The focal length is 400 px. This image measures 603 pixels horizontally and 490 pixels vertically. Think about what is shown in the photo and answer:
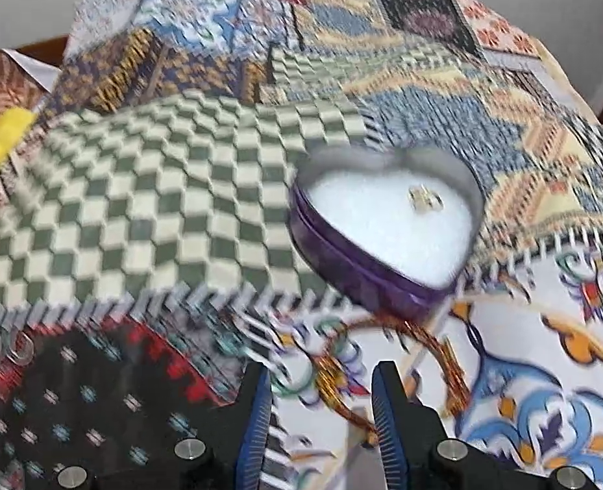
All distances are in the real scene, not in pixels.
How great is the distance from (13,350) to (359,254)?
180 mm

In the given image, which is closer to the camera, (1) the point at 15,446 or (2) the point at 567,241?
(1) the point at 15,446

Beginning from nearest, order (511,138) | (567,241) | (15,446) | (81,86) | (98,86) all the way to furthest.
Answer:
(15,446)
(567,241)
(511,138)
(98,86)
(81,86)

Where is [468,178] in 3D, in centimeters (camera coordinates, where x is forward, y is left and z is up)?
(20.7, -9.2, 3.8)

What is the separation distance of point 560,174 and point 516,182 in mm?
35

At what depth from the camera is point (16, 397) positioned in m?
0.147

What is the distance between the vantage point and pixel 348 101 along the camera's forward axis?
0.966ft

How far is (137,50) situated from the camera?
0.326 meters

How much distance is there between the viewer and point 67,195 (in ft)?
0.649

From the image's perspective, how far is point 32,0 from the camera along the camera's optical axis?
933mm

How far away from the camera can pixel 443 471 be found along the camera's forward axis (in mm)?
65

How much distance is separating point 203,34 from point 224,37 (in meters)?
0.024

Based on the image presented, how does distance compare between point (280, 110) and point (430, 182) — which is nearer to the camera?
point (430, 182)

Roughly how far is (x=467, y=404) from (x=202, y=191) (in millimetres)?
167

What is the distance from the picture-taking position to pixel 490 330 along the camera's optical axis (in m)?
0.166

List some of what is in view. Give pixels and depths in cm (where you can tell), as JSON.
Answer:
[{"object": "gold ring", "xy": [426, 197]}, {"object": "bedspread", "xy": [166, 194], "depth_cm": 20.4}, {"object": "beaded bracelet", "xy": [426, 356]}, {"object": "purple heart-shaped tin", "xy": [374, 272], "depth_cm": 17.1}]

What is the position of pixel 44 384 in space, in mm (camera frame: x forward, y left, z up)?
(152, 123, -63)

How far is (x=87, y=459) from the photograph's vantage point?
0.418 ft
